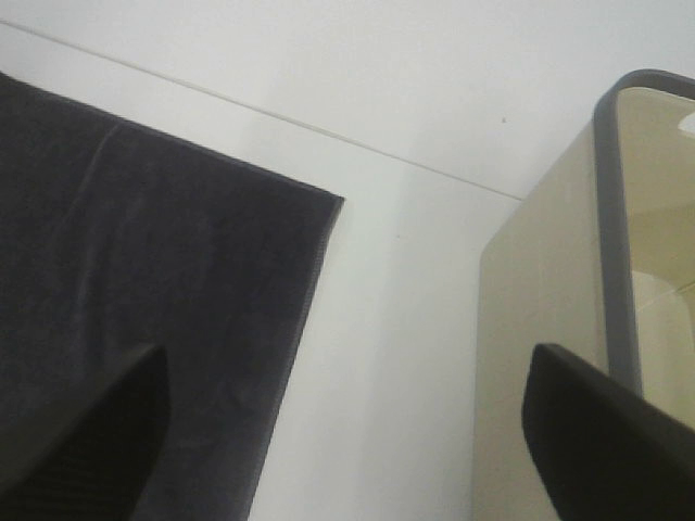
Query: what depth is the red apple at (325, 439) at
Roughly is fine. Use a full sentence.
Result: I don't see any red apple in this image.
Query: Compute the depth of the towel at (131, 305) in camera coordinates. Roughly is fine. Use a full sentence.
Result: In camera coordinates, the towel at (131, 305) has a depth of 0.41 meters.
